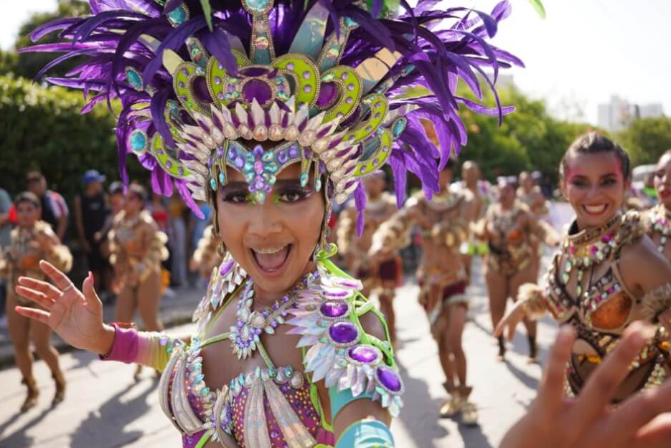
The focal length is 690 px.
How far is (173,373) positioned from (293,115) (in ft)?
3.03

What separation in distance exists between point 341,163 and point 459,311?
433 cm

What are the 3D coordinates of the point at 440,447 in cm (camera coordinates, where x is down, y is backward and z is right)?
(171, -525, 80)

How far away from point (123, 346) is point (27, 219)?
14.2ft

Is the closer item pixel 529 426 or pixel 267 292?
pixel 529 426

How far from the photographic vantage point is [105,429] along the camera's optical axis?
5728mm

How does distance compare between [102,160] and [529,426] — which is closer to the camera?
[529,426]

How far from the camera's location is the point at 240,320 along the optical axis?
87.1 inches

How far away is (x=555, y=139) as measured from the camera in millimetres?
48298

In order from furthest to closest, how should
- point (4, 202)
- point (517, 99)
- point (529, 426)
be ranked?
point (517, 99) > point (4, 202) > point (529, 426)

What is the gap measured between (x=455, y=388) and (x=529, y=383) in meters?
1.29

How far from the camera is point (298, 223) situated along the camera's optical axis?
6.80ft

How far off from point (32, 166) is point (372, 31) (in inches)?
385

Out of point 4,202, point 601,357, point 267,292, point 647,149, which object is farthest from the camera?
point 647,149

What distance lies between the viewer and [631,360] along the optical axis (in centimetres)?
115

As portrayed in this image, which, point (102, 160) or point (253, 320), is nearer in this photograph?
point (253, 320)

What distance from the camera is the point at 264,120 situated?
2.01 m

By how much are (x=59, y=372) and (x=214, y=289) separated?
4.58m

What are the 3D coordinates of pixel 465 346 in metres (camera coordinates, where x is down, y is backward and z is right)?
(1.53, -8.53, 1.62)

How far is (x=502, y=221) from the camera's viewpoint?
8.08m

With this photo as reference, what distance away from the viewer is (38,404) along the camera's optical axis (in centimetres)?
635

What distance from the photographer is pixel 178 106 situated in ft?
7.15

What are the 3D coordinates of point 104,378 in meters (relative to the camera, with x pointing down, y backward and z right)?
(1.63, -7.26, -2.44)
